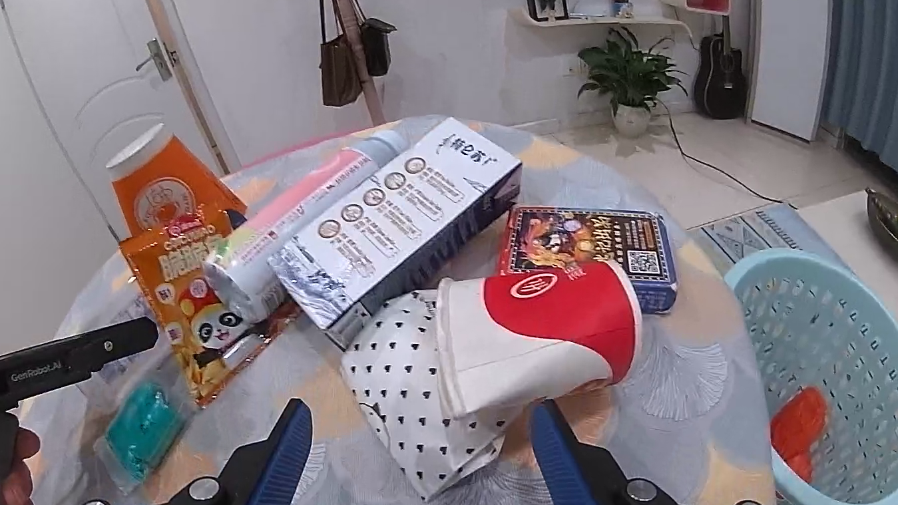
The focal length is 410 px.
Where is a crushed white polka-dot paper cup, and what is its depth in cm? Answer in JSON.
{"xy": [420, 409], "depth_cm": 16.4}
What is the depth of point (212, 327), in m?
0.228
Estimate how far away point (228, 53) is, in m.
1.300
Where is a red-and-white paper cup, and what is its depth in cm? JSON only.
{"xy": [540, 329], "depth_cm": 13.9}
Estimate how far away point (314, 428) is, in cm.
19.0
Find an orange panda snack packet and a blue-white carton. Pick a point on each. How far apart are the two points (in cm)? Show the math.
Orange panda snack packet: at (200, 309), depth ≈ 22.6 cm
Blue-white carton: at (413, 209), depth ≈ 20.1 cm
Offset across the image ≈ 14.2 cm
Depth offset = 22.6 - 20.1 = 2.5 cm
Distance = sqrt(offset across the image^2 + depth offset^2) = sqrt(14.2^2 + 2.5^2) = 14.4 cm
